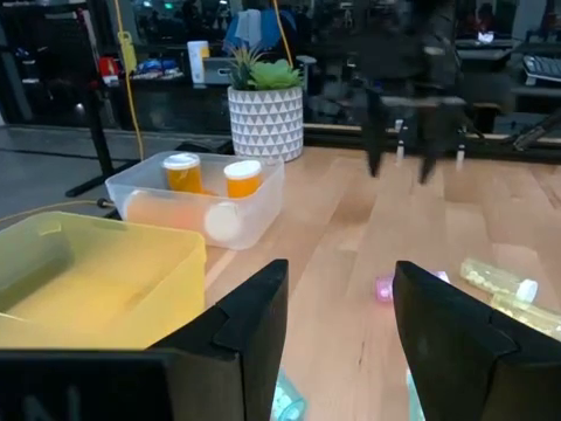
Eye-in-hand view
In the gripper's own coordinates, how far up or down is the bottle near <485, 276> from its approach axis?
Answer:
0.123 meters down
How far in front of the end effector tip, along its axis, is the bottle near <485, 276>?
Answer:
about 0.221 meters
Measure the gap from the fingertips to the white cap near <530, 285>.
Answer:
about 0.289 meters
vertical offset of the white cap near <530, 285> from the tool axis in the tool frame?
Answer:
0.116 meters down
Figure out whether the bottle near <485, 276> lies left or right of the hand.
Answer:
right
